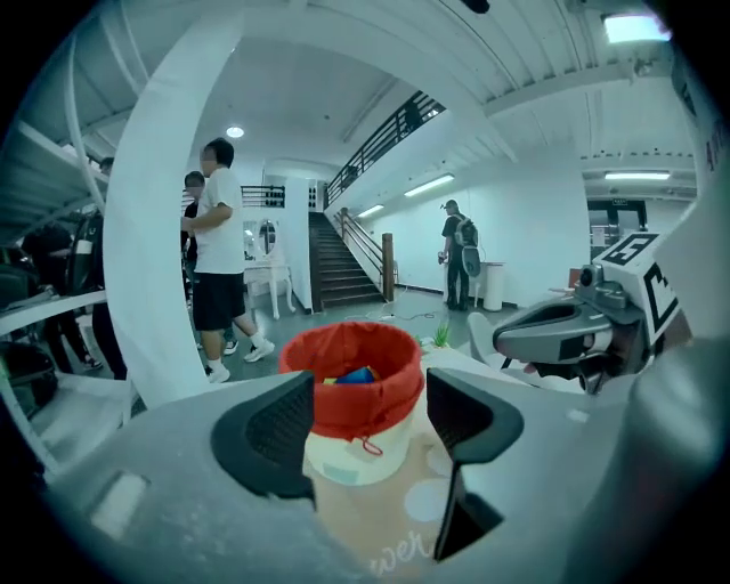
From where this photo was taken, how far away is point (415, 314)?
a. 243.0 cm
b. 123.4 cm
a
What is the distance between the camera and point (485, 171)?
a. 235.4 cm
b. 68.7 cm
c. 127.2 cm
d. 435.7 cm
a
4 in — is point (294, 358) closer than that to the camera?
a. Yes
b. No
b
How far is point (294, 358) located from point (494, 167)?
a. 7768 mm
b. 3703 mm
b
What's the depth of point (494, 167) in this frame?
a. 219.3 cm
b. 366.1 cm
a
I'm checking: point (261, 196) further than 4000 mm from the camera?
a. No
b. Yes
b
